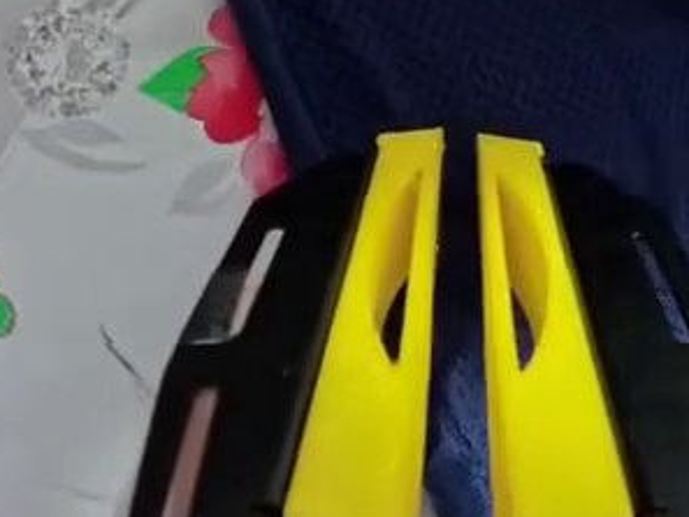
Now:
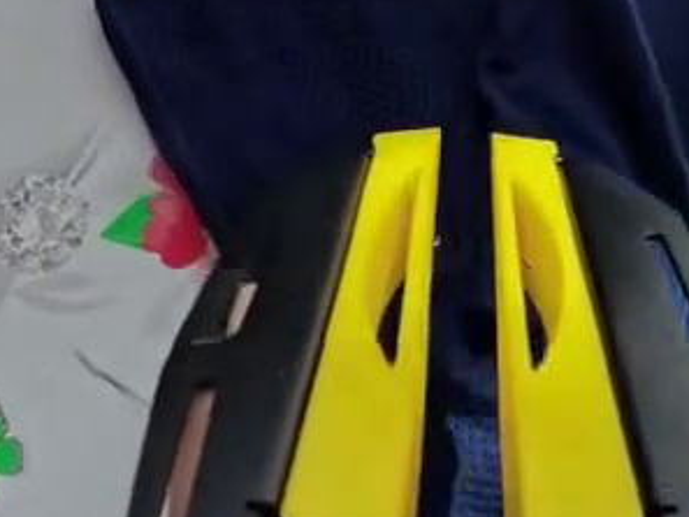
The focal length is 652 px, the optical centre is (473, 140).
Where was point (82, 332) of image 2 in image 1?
[98, 195]
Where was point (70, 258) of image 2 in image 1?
[98, 107]
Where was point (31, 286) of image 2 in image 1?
[46, 131]
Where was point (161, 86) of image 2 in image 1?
out of view
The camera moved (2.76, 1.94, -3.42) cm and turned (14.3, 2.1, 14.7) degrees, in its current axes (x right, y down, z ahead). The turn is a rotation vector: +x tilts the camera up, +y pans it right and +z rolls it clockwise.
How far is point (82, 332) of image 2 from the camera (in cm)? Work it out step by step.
Same point in image 1: (98, 195)
Lens distortion: too large to triangulate
Depth ≈ 18.8 cm
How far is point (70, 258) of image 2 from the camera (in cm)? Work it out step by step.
Same point in image 1: (98, 107)
Lens distortion: too large to triangulate
Depth ≈ 19.4 cm
